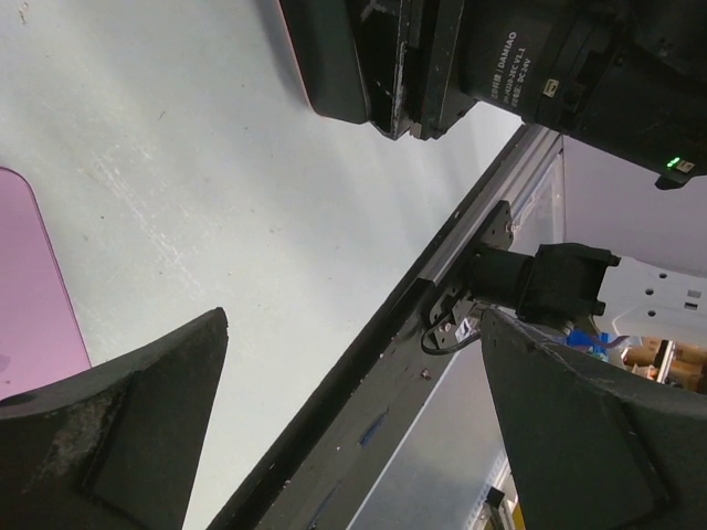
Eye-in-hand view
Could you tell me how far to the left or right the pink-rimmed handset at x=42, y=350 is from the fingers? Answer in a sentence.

The TCP must translate sideways to align with the pink-rimmed handset at x=42, y=350, by 139 mm to the left.

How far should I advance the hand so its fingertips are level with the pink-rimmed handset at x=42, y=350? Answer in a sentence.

In the pointing direction, the distance still to close between the jaws and the pink-rimmed handset at x=42, y=350 is 12 mm.

